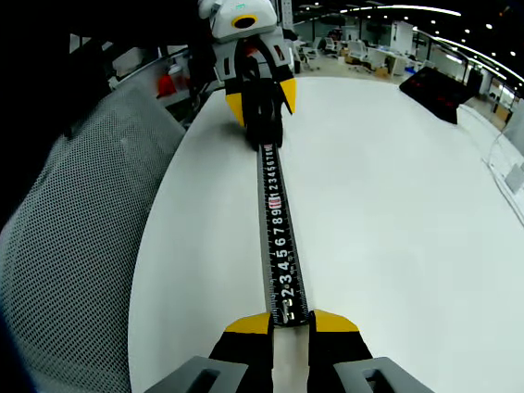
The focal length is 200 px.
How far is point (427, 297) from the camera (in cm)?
12.3
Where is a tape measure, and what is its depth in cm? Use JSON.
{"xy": [288, 304], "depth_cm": 12.1}
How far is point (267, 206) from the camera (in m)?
0.175
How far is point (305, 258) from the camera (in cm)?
15.2
